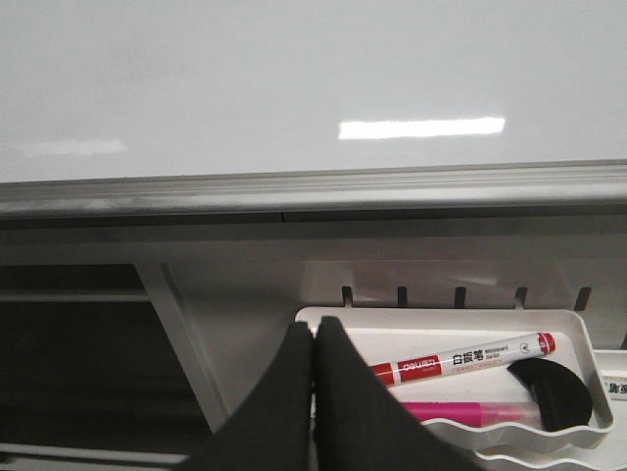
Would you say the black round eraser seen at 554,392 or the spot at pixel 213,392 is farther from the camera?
the spot at pixel 213,392
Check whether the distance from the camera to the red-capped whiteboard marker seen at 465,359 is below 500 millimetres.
yes
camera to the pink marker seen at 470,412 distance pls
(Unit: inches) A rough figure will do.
12 inches
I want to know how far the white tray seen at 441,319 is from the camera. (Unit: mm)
352 millimetres
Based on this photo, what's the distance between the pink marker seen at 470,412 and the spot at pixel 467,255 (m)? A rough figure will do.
0.10 metres
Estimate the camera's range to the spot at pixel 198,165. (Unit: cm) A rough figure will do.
26 centimetres
